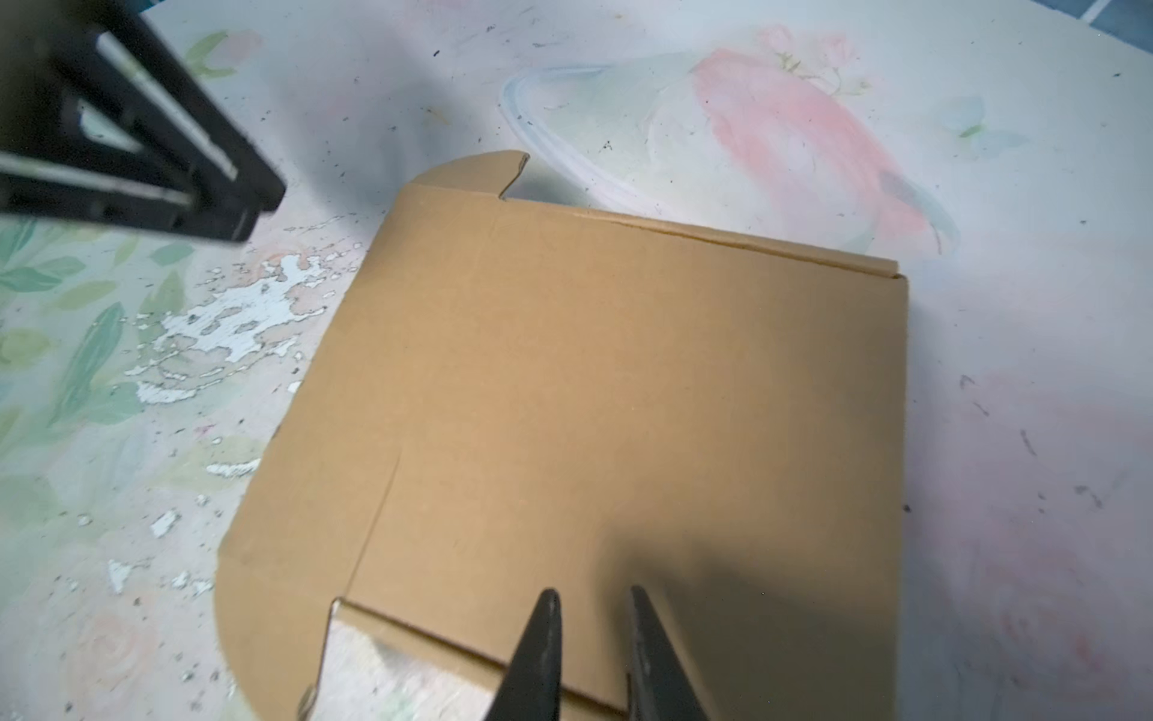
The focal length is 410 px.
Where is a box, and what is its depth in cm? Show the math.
Position in the image: (598, 401)
Edges: (277, 432), (902, 450)
Apparent span = √((902 - 277)² + (450 - 432)²) = 625 px
Physical span ≈ 20.5 cm
Depth = focal length · physical span / apparent span = 410 · 20.5 / 625 = 13.4 cm
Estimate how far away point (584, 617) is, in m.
0.114
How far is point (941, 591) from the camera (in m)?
0.156
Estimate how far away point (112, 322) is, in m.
0.230
